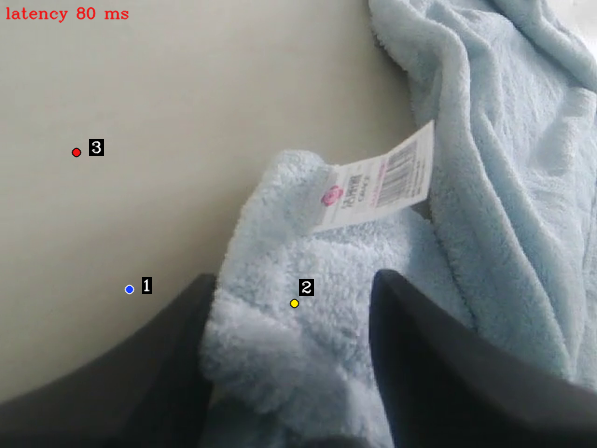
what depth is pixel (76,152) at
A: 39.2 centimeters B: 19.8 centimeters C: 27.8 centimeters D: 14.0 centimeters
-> D
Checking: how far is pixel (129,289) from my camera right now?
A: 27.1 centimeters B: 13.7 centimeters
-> B
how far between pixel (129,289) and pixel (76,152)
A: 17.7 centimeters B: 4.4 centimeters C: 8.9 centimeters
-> B
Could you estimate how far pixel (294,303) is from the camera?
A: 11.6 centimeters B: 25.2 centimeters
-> A
